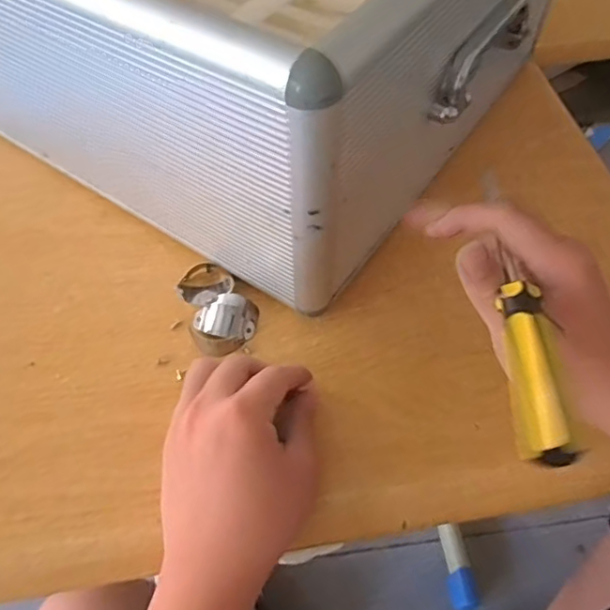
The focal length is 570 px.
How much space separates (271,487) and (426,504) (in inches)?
4.17

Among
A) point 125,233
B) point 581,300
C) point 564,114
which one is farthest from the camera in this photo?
point 564,114

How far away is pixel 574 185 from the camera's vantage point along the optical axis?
18.57 inches

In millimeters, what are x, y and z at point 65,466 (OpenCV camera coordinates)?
(-147, 98, 351)

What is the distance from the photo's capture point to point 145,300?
41.7cm

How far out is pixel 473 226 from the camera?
0.290 m

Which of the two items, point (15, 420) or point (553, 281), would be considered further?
point (15, 420)

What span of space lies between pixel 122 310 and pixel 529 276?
27.7 cm

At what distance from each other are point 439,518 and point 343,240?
0.569ft

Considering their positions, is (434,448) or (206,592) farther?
(434,448)

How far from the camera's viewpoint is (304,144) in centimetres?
27.0

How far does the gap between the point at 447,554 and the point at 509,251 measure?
2.613 ft

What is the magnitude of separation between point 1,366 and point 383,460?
26.2 centimetres

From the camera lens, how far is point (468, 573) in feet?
3.046

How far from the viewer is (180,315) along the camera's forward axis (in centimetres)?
40.9

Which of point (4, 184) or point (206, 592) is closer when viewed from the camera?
point (206, 592)

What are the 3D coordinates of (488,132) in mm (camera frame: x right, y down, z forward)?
(161, -152, 495)

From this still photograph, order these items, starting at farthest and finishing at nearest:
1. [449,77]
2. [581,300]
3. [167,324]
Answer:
[167,324]
[449,77]
[581,300]

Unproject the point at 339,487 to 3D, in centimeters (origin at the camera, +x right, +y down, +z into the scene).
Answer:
(2.0, 10.7, 34.7)

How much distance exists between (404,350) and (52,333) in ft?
0.813

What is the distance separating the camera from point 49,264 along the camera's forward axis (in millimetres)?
433

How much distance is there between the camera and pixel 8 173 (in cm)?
47.8

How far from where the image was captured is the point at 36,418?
36.8 cm
